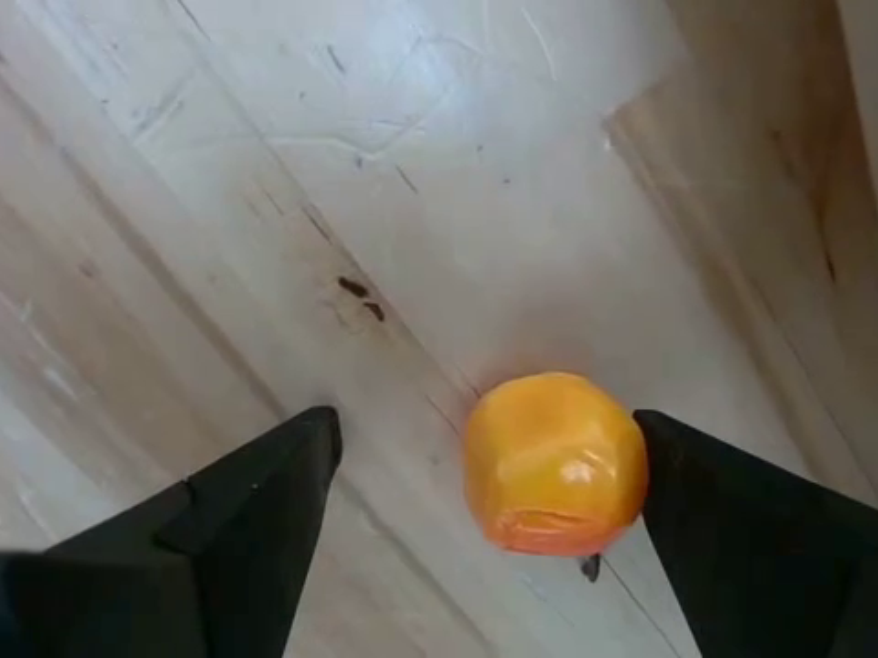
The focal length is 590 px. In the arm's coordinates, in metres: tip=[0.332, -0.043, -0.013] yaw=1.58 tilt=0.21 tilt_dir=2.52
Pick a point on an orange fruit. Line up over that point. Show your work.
Orange fruit: pixel (556, 457)
Spot straight below the gripper: (482, 431)
Gap right in the image: about 0.007 m
Gap up in the image: about 0.003 m
Image right, in the arm's axes = (cos(yaw), sin(yaw)) = (cos(1.58), sin(1.58)) = (-0.009, 1.000)
Image up, in the arm's axes = (-sin(yaw), cos(yaw)) = (-1.000, -0.009)
Move = gap right * image right + gap up * image up = 0.007 * (-0.009, 1.000) + 0.003 * (-1.000, -0.009) = (-0.003, 0.007) m
Target = tip + move = (0.332, -0.043) + (-0.003, 0.007) = (0.329, -0.036) m
Distance to move = sqrt((-0.003)^2 + 0.007^2) = 0.008 m
Lined up before moving (within 0.02 m)? 0.008 < 0.02, so yes
